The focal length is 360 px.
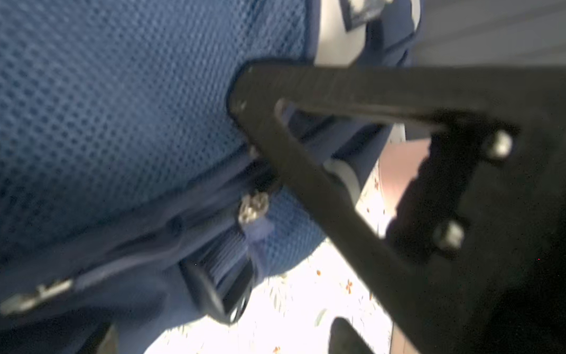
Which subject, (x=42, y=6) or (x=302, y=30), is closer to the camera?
(x=42, y=6)

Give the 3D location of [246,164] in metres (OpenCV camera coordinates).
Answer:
(-0.012, -0.004, 0.113)

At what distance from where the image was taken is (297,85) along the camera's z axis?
9.7cm

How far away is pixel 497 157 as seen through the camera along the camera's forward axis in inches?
3.50

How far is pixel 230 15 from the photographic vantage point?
0.093 meters

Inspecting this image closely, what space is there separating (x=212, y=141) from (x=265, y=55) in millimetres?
29

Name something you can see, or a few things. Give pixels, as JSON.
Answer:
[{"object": "blue mesh panel", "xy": [98, 39]}]

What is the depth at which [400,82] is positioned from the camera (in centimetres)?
9.3

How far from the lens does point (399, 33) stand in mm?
181

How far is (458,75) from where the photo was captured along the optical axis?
0.090m

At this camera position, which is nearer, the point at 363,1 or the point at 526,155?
the point at 526,155

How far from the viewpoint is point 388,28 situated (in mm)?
170

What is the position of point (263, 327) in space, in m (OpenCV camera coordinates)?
(-0.016, 0.097, 0.263)

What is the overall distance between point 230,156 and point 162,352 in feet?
0.431

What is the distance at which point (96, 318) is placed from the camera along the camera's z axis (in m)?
0.098

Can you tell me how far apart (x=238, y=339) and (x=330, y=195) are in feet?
0.579

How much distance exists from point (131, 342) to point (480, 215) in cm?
10.2
